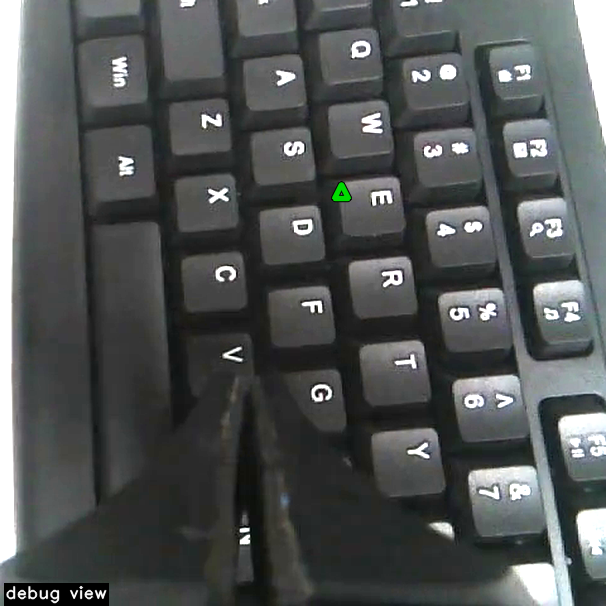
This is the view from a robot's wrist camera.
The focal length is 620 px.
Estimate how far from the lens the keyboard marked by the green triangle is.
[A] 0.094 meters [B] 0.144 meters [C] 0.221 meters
[B]
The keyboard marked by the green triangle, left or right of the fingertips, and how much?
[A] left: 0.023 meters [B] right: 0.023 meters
[B]
